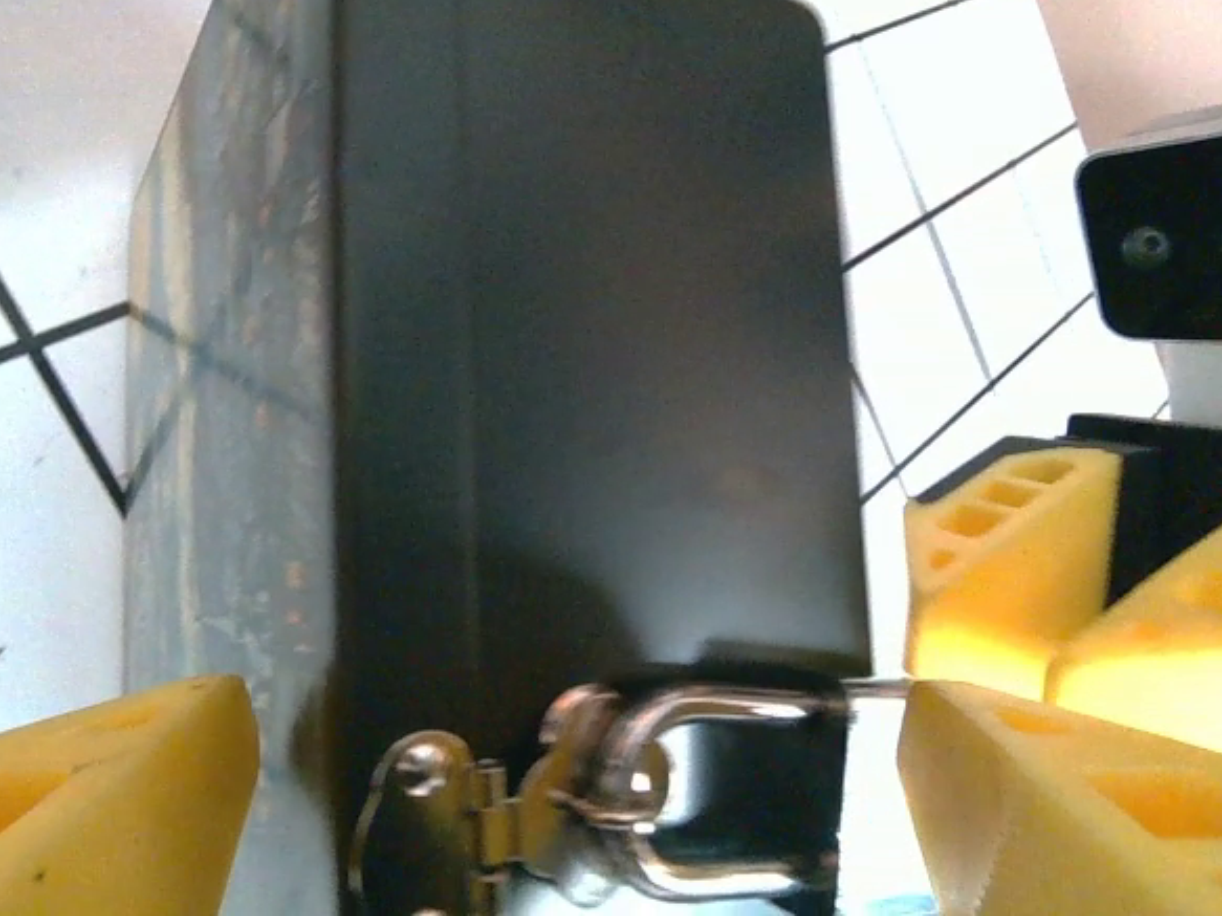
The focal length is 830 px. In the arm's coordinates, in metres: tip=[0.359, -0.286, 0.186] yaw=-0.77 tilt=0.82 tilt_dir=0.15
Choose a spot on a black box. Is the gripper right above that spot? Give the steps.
Black box: at (592, 330)
Going straight down, the gripper lands at: (578, 719)
Gap right in the picture ≈ 0.003 m
Gap up in the picture ≈ 0.046 m
Picture right, in the arm's axes = (cos(yaw), sin(yaw)) = (cos(-0.77), sin(-0.77)) = (0.718, -0.696)
Picture up, in the arm's axes = (-sin(yaw), cos(yaw)) = (0.696, 0.718)
Move = gap right × picture right + gap up × picture up = 0.003 × (0.718, -0.696) + 0.046 × (0.696, 0.718) = (0.034, 0.031) m
Target = tip + move = (0.359, -0.286) + (0.034, 0.031) = (0.393, -0.255) m
Distance to move = √(0.034² + 0.031²) = 0.046 m
Lined up (within 0.02 m)? 0.046 ≥ 0.02, so no
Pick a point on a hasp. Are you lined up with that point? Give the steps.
Hasp: at (449, 814)
Going straight down, the gripper lands at: (578, 719)
Gap right in the picture ≈ -0.014 m
Gap up in the picture ≈ -0.008 m
Picture right, in the arm's axes = (cos(yaw), sin(yaw)) = (cos(-0.77), sin(-0.77)) = (0.718, -0.696)
Picture up, in the arm's axes = (-sin(yaw), cos(yaw)) = (0.696, 0.718)
Move = gap right × picture right + gap up × picture up = -0.014 × (0.718, -0.696) + (-0.008) × (0.696, 0.718) = (-0.016, 0.004) m
Target = tip + move = (0.359, -0.286) + (-0.016, 0.004) = (0.343, -0.282) m
Distance to move = √((-0.016)² + 0.004²) = 0.016 m
Lined up (within 0.02 m)? 0.016 < 0.02, so yes
